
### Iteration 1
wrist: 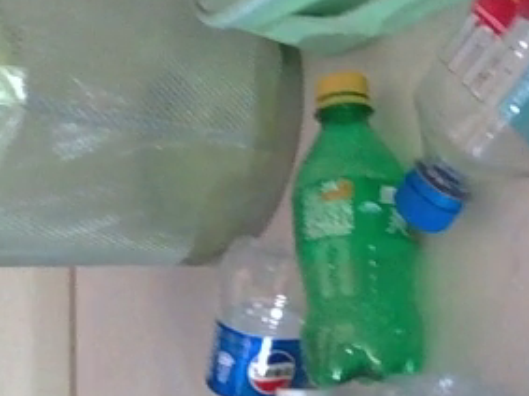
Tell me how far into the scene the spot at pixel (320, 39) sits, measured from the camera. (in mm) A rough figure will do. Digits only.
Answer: 417
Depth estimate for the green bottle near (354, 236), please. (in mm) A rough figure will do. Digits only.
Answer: 348
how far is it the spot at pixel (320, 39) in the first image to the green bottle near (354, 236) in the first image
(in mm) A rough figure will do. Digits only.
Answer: 128

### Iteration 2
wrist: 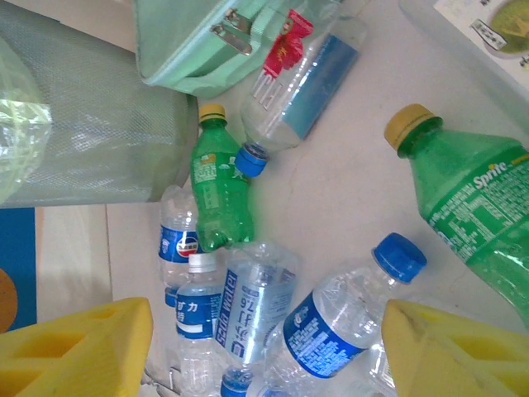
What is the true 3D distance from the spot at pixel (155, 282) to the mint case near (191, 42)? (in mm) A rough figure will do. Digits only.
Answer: 391
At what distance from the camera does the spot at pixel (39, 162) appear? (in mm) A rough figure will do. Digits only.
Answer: 310

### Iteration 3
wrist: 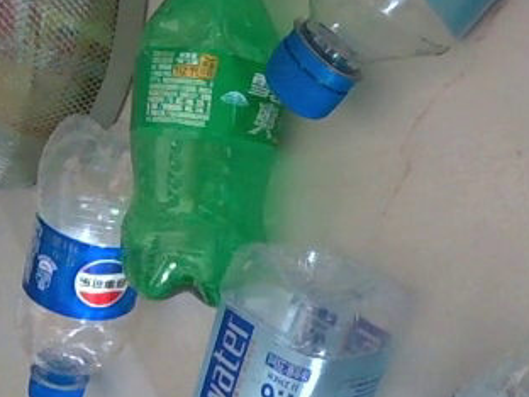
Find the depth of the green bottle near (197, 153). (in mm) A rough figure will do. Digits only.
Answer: 259
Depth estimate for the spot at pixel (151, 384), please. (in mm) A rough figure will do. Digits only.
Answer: 351
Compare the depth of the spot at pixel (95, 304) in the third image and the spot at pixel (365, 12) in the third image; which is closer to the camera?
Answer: spot at pixel (365, 12) in the third image

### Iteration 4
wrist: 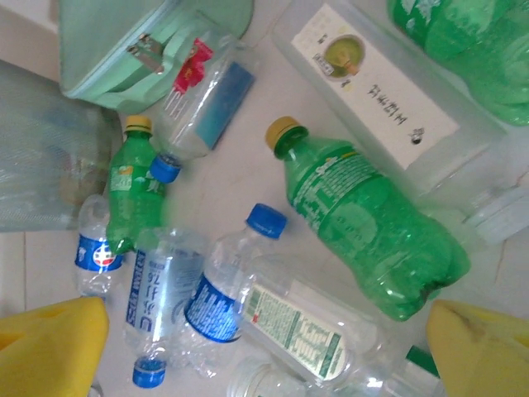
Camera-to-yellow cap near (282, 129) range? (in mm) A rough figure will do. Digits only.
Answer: 242
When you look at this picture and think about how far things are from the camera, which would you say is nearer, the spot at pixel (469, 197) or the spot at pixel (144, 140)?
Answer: spot at pixel (469, 197)
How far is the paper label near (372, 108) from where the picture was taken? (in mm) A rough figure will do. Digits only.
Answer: 187

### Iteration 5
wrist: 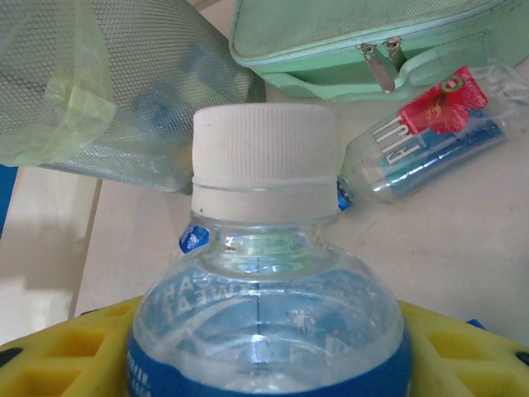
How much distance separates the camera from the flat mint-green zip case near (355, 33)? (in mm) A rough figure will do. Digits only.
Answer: 233
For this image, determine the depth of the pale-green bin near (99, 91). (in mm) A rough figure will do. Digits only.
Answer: 239

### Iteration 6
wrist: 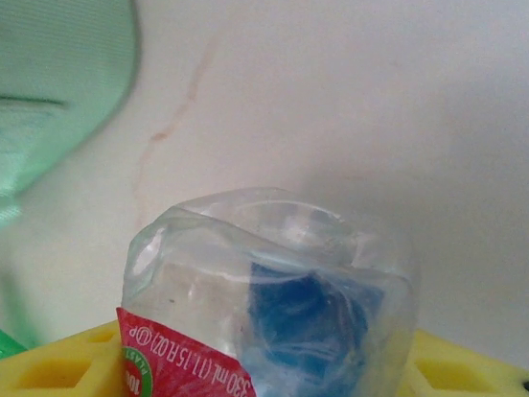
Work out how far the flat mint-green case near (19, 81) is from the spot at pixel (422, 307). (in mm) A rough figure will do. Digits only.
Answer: 140
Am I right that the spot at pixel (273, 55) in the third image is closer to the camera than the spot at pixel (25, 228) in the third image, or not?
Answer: yes
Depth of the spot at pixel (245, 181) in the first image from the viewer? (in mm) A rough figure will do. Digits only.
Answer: 459
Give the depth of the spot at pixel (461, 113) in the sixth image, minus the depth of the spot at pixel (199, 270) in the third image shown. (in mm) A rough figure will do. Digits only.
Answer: -166
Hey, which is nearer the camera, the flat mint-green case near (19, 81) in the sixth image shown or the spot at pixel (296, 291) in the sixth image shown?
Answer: spot at pixel (296, 291) in the sixth image shown
